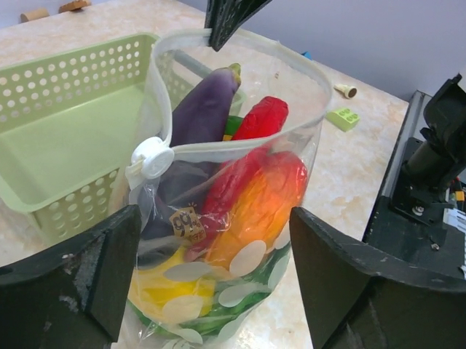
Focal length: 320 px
How much more forward travel do the fingers need to be level with the purple eggplant near (202, 110), in millimeters? Use a full sentence.
=> To be level with the purple eggplant near (202, 110), the gripper must still advance 80 millimeters.
Which direction and how far sideways to align the fingertips with the purple eggplant near (202, 110), in millimeters? Use a full sentence.
=> In the left-right direction, the purple eggplant near (202, 110) is displaced from the claw by 7 millimeters to the left.
